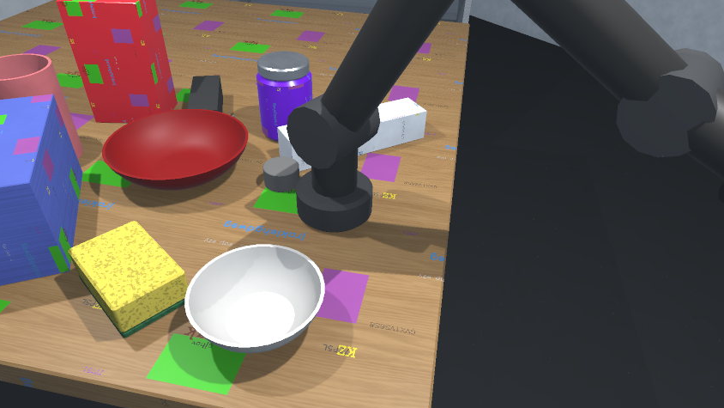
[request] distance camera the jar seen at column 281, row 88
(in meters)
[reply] ~0.601m
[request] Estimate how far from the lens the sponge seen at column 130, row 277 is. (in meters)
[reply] ~0.407m
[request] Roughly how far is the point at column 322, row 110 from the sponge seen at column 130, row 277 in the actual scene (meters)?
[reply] ~0.212m
